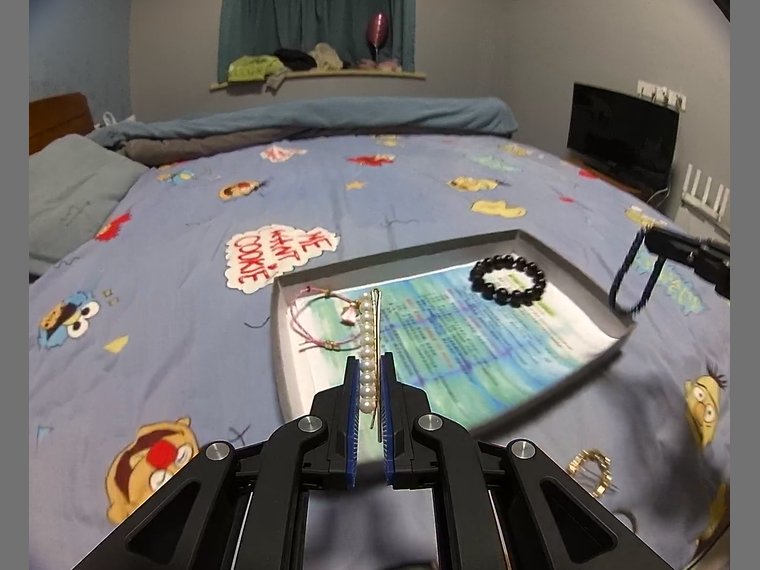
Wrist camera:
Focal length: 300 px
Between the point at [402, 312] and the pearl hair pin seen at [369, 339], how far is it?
I get 145mm.
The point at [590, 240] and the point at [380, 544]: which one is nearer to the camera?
The point at [380, 544], by the look of it.
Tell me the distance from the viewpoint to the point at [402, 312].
I'd estimate 276mm.
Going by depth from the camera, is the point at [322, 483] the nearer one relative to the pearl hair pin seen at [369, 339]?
Yes.
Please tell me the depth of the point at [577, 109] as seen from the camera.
Approximately 1252mm.
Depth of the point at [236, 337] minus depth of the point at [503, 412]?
About 92mm further away.
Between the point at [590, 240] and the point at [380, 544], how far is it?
Best guess: 487mm.
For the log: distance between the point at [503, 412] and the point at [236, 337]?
It's about 221mm.
